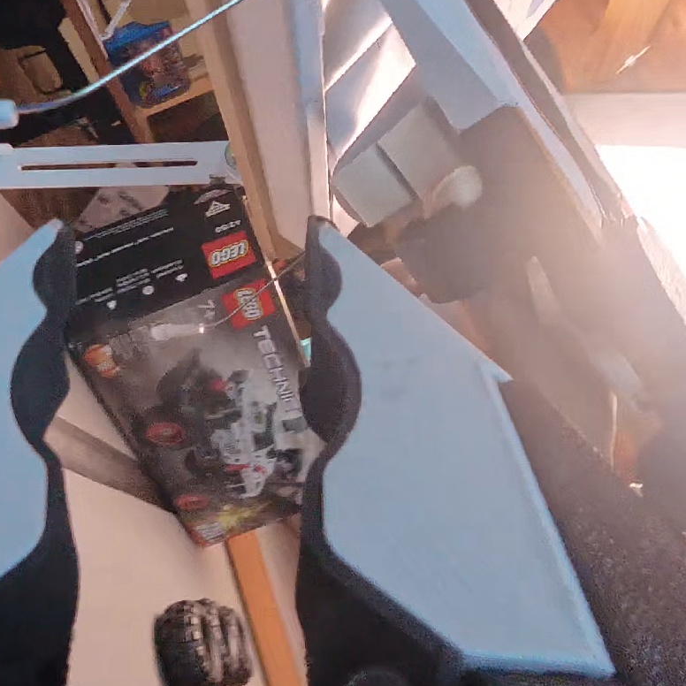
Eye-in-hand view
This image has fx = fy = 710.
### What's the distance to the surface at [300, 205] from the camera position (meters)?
0.285 meters.

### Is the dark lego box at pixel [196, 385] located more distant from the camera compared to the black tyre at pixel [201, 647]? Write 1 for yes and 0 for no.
1

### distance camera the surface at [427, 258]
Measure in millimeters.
205 millimeters.

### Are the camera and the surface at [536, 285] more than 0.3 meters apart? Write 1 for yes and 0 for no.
0

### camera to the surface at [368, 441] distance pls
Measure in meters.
0.088 meters.

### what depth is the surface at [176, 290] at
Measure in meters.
0.439 meters.

